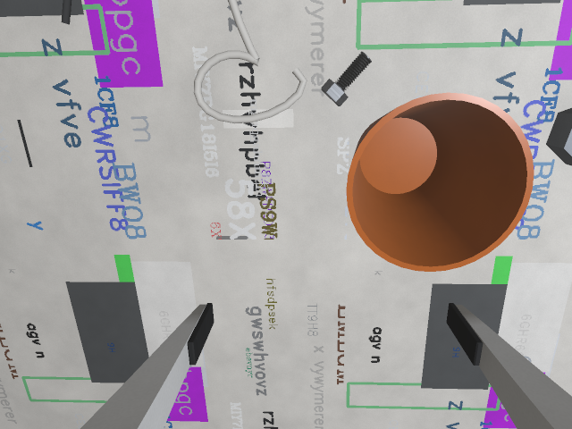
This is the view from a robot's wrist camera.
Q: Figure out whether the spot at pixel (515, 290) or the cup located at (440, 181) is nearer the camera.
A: The cup located at (440, 181).
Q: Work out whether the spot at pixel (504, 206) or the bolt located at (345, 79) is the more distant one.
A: The bolt located at (345, 79).
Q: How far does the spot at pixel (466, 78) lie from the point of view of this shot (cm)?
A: 23.7 centimeters.
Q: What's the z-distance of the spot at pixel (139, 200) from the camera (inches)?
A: 11.3 inches.
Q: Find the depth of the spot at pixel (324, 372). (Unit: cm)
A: 32.6 centimeters.
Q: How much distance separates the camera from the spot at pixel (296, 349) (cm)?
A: 32.0 centimeters.
